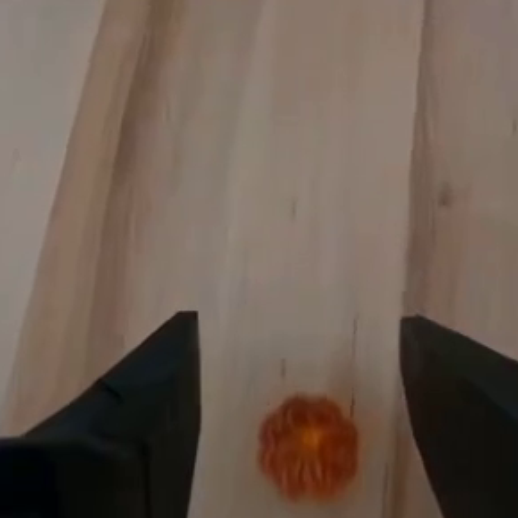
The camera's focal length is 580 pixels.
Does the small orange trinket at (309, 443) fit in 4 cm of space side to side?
yes
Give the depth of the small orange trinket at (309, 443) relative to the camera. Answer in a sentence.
The small orange trinket at (309, 443) sits 13.3 cm from the camera.
